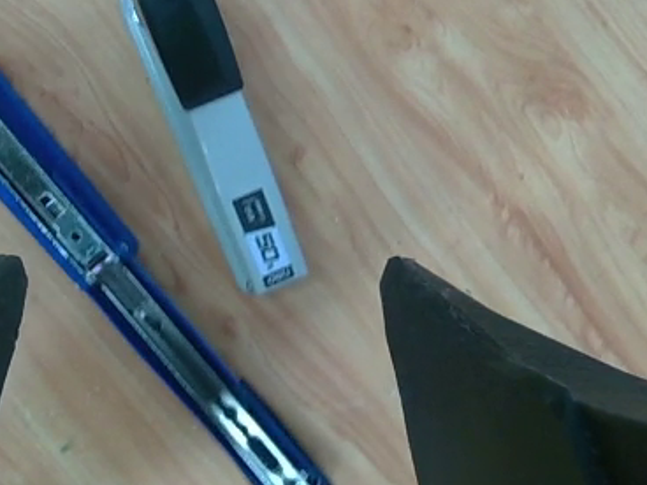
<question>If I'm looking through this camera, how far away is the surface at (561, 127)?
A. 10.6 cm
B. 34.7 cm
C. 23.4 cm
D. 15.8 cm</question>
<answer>B</answer>
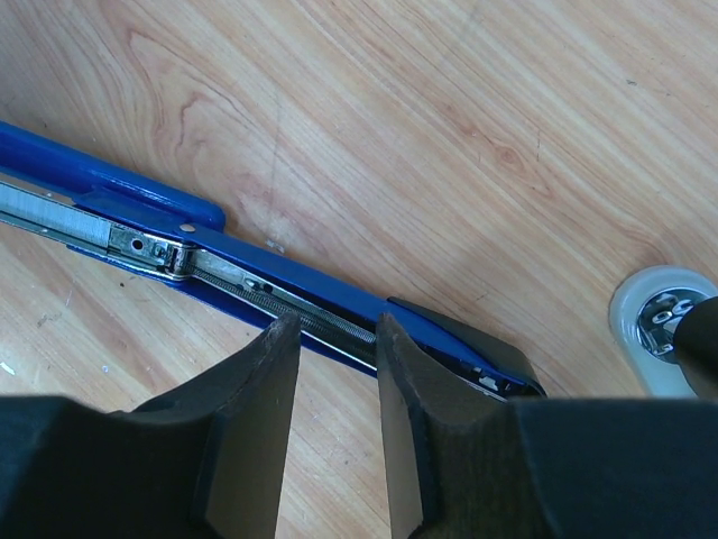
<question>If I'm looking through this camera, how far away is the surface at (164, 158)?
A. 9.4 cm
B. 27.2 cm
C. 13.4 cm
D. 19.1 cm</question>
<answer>D</answer>
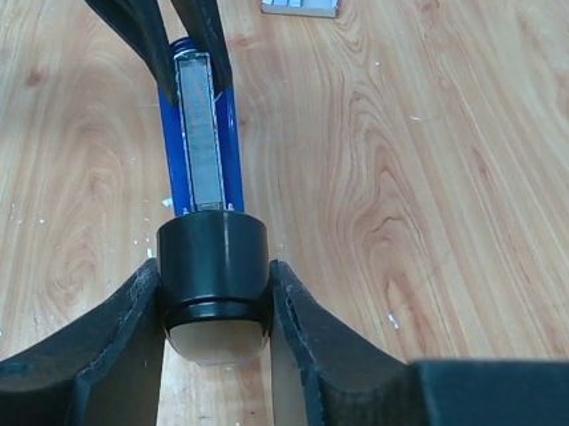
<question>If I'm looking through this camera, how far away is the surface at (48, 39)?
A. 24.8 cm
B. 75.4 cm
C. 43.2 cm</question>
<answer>C</answer>
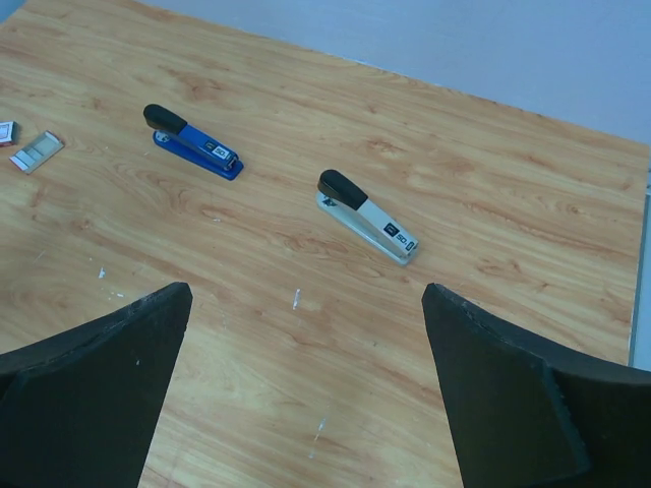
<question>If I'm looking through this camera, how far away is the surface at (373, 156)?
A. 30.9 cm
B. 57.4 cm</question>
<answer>B</answer>
